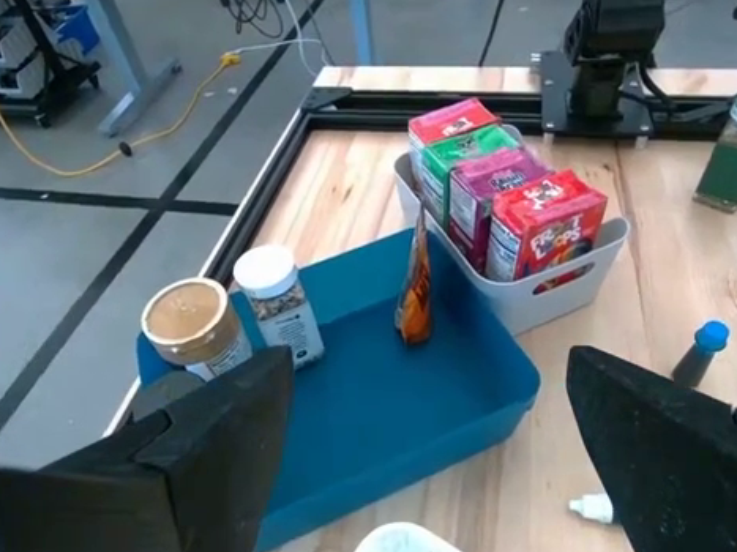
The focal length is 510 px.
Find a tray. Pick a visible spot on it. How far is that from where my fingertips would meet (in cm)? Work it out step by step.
Where the fingertips would meet: at (435, 373), depth: about 11.0 cm
Tray: at (403, 407), depth: about 40.6 cm
Forward = object depth - fingertip depth = 40.6 - 11.0 = 29.6 cm
Right of the fingertips: about 0.2 cm
Down from the fingertips: about 7.9 cm
Distance = sqrt(forward^2 + right^2 + down^2) = sqrt(29.6^2 + 0.2^2 + 7.9^2) = 30.6 cm
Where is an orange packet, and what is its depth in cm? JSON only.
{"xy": [412, 316], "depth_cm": 41.8}
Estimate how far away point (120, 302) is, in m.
1.699
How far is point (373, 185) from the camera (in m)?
0.603
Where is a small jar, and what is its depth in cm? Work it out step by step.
Location: (265, 273)
Opposite edges: (256, 317), (305, 293)
Span in pixels = sqrt((305 - 256)^2 + (317 - 293)^2) = 55 px
True span: about 4.0 cm
Distance = focal length * true span / span in pixels = 510 * 4.0 / 55 = 37.1 cm
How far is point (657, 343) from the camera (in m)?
0.424
